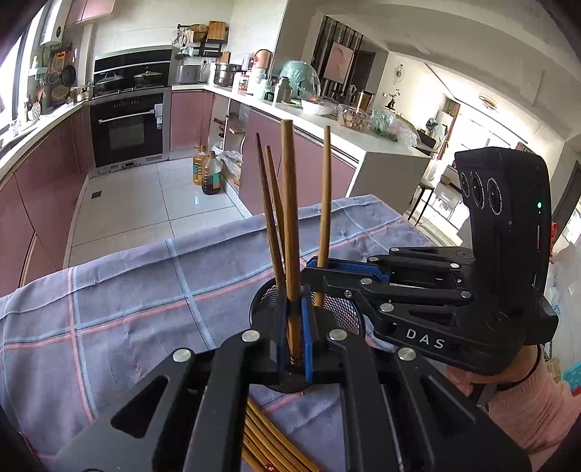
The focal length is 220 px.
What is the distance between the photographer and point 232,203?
1.676m

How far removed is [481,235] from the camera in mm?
101

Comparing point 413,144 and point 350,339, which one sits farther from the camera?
point 413,144

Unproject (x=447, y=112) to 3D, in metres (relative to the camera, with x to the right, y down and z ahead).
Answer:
(4.724, -3.729, 4.822)

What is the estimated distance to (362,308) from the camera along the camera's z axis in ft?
0.391

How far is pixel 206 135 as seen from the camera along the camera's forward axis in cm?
193.8

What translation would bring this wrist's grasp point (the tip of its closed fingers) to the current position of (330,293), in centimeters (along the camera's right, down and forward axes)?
(2.5, 0.3, 1.0)

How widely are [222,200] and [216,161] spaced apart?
0.315m

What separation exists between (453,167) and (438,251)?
5013mm

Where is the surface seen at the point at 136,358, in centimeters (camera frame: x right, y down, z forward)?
(-16.3, 12.9, 16.5)

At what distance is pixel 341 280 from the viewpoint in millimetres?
139

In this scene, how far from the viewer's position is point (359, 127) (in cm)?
86.7

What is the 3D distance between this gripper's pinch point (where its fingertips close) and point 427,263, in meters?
0.098

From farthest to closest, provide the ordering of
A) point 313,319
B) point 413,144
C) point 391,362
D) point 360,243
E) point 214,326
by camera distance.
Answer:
point 413,144
point 360,243
point 214,326
point 313,319
point 391,362

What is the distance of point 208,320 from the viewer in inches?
8.99

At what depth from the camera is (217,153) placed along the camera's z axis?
5.634 feet

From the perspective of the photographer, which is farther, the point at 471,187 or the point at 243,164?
the point at 243,164

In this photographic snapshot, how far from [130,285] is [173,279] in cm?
6.0

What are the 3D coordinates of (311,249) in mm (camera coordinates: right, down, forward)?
(31, 22, 350)

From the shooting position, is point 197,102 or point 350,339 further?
point 197,102

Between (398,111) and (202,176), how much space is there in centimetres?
468.0

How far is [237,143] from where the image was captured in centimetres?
154.2

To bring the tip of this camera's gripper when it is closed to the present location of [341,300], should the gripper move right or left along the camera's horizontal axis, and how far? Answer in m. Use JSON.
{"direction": "right", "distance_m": 0.043}

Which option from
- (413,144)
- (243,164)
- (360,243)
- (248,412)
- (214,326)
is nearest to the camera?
(248,412)

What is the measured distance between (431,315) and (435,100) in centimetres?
716.5

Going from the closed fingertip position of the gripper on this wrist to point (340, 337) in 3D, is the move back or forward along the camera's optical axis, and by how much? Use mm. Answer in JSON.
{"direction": "back", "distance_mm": 53}

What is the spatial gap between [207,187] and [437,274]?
176.6 centimetres
